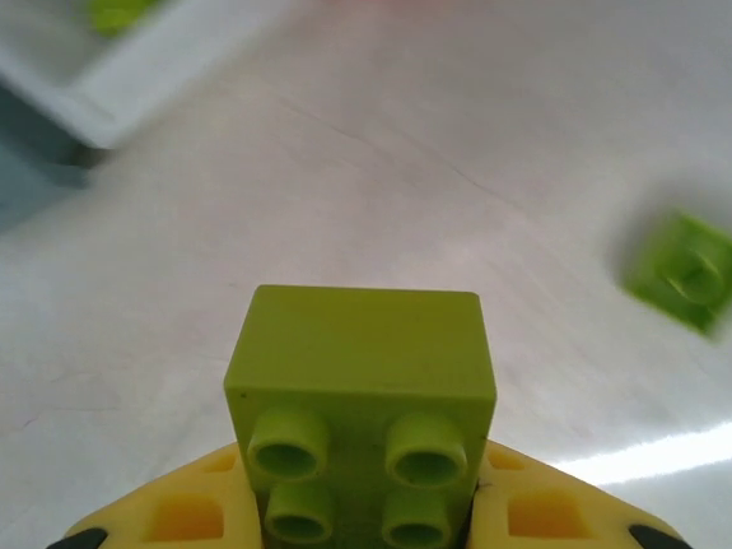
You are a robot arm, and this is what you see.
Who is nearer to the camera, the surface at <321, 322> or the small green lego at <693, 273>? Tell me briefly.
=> The surface at <321, 322> is nearer.
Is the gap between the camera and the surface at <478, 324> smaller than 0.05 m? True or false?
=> false
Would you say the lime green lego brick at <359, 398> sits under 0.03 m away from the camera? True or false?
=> false
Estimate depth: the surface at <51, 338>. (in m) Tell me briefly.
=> 0.294 m, roughly.
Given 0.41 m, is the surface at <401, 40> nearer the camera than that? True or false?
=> true
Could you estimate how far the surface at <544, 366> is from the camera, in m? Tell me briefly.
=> 0.203 m from the camera.
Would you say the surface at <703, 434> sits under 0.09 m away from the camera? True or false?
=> false
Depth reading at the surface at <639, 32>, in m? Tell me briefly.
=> It's 0.178 m away.
